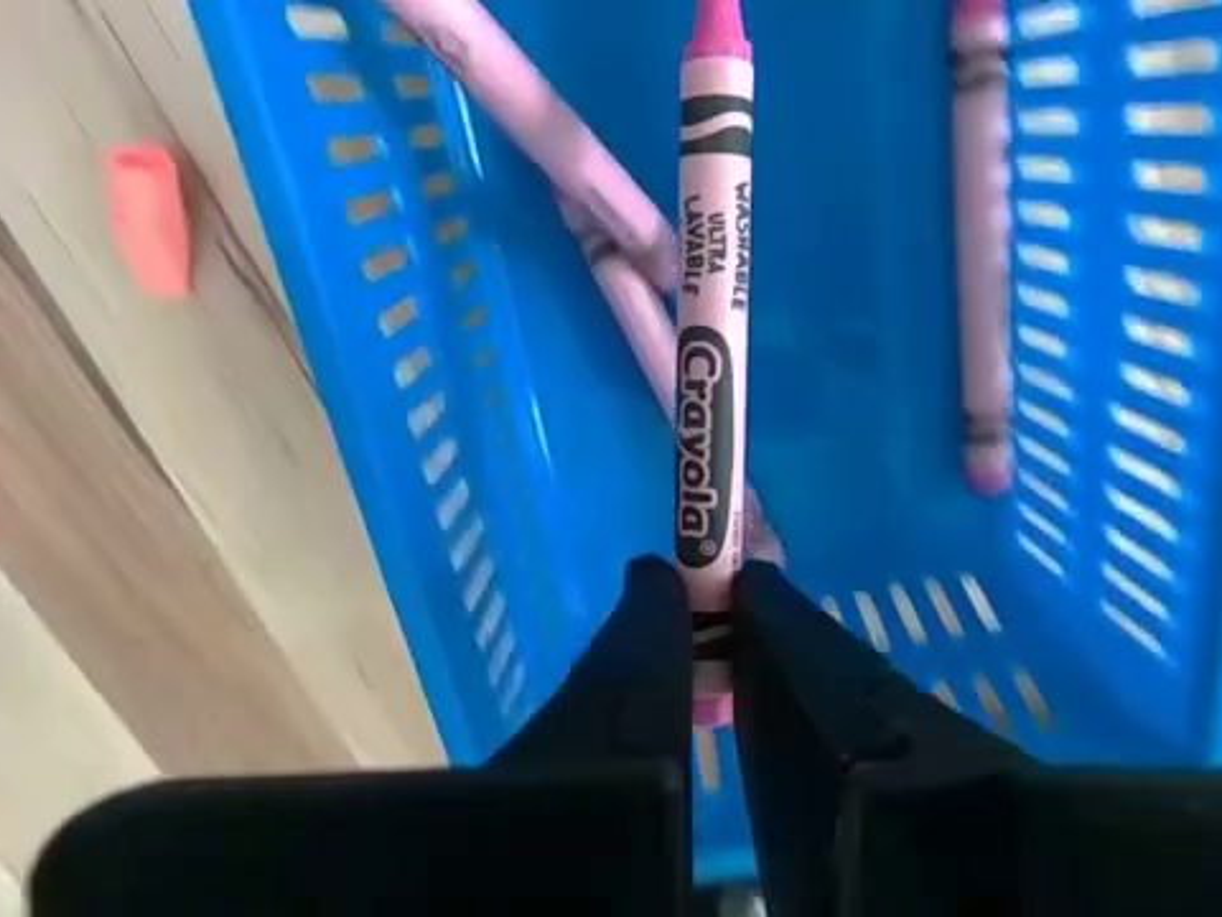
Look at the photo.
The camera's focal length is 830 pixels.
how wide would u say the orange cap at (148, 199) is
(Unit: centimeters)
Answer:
Roughly 1.3 centimetres.
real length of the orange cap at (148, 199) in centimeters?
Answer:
Roughly 2.5 centimetres.
